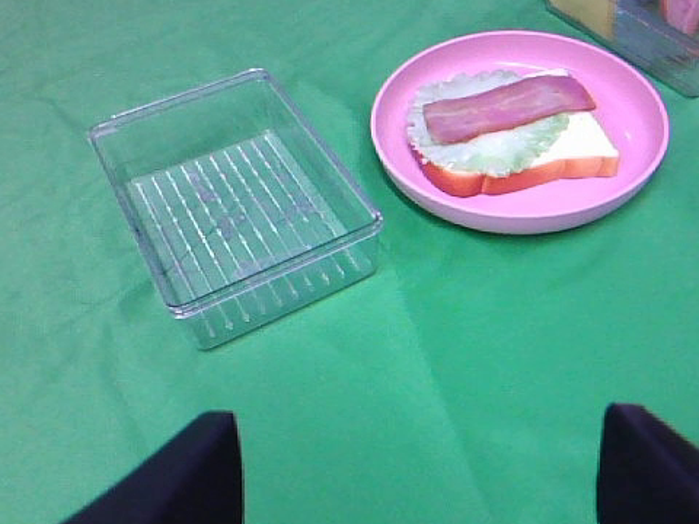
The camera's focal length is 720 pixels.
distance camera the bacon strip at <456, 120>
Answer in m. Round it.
0.51 meters.
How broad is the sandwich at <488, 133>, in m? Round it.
0.14 meters.
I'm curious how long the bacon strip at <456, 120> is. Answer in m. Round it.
0.12 meters.
